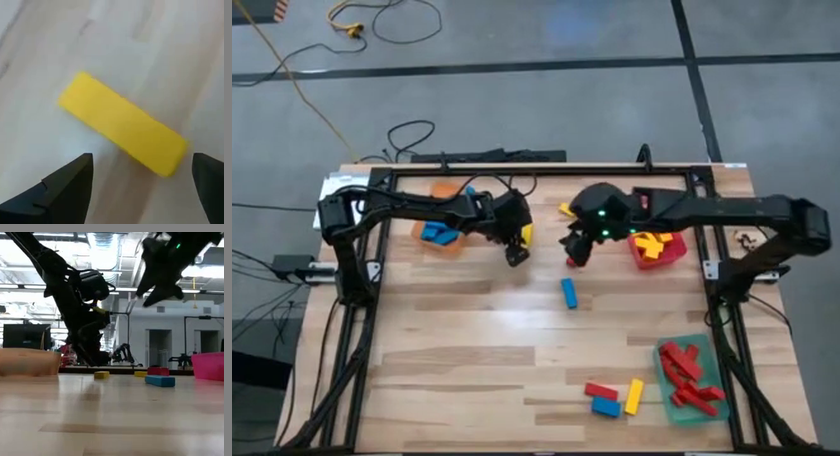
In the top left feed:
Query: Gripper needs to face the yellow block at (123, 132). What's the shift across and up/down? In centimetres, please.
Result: 0.9 left; 1.0 up
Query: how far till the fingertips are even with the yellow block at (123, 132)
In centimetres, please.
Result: 1.8
